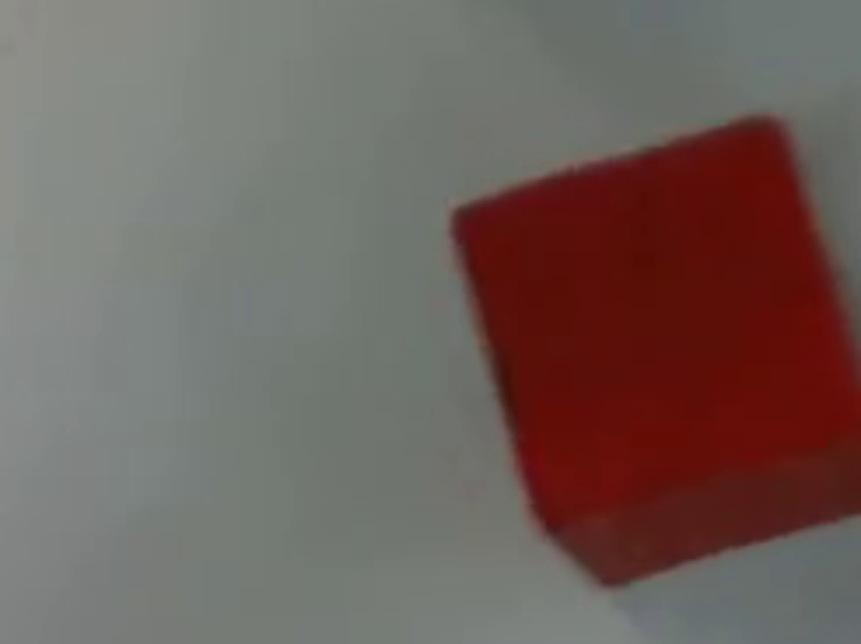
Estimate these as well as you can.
How wide must the gripper open to fit around the red wooden cube near (673, 351)?
Approximately 47 mm.
